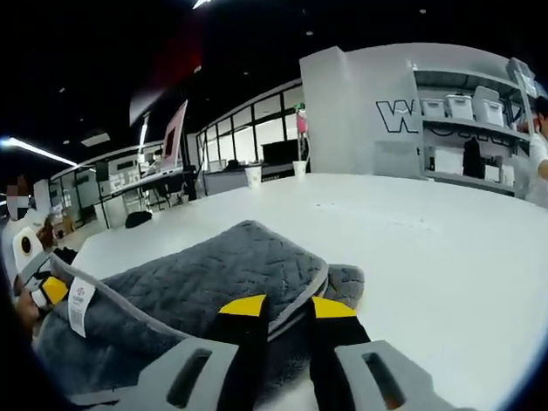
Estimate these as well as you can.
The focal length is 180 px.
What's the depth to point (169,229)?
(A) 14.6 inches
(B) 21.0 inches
A
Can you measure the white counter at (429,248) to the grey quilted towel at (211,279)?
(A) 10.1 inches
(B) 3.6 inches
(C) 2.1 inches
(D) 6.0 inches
A
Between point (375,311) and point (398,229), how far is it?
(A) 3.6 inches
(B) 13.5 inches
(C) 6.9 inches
C
